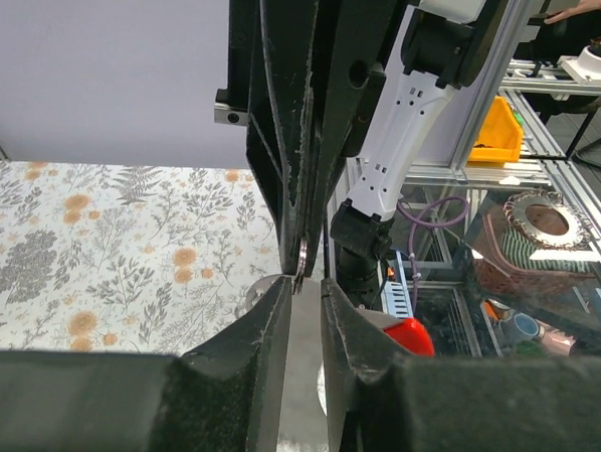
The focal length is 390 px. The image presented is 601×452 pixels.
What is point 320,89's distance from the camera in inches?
5.83

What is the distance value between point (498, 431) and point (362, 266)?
1.960ft

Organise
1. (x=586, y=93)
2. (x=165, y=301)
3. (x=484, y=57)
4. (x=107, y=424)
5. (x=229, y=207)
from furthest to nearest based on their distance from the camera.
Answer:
(x=586, y=93) → (x=229, y=207) → (x=165, y=301) → (x=484, y=57) → (x=107, y=424)

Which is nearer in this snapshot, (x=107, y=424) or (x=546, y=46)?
(x=107, y=424)

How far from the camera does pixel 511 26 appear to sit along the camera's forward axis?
2.180 feet

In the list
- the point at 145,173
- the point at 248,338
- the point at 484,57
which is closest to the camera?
the point at 248,338

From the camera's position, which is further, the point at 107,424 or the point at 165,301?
the point at 165,301

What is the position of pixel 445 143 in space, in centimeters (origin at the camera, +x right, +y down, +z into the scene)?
(31.8, -18.1, 85.1)

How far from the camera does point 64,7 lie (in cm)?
67.3

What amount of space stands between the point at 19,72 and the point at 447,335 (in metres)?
0.904

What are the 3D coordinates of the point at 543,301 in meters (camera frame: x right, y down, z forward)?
(0.411, 0.128, 0.643)

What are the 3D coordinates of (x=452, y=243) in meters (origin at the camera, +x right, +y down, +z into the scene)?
(0.286, 0.032, 0.727)

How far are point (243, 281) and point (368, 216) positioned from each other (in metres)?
0.239

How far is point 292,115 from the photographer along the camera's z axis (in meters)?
0.147

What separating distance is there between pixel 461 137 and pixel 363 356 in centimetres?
85.0

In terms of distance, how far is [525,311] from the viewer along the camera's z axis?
0.629 m

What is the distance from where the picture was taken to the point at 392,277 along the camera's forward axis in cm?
66.9

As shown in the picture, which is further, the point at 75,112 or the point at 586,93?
the point at 586,93

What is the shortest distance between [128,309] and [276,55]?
0.564 m

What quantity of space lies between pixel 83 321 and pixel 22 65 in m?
0.509

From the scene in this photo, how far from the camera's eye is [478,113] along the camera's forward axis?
783mm

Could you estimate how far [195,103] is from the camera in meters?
0.795

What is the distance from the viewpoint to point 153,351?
0.559m
